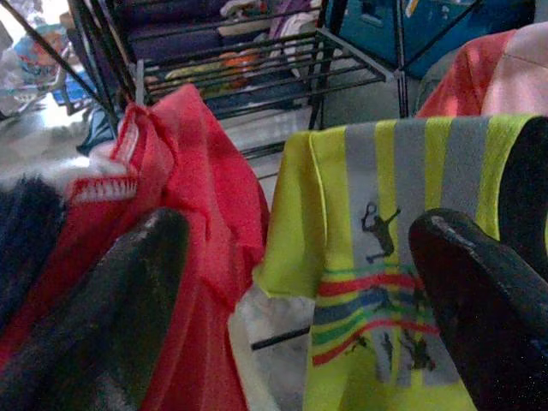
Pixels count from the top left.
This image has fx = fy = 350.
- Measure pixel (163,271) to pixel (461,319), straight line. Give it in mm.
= 67
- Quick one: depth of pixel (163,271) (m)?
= 0.08
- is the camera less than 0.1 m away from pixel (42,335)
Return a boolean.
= true
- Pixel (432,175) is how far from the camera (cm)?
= 20
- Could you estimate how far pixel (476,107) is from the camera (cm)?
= 29
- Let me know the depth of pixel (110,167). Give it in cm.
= 9
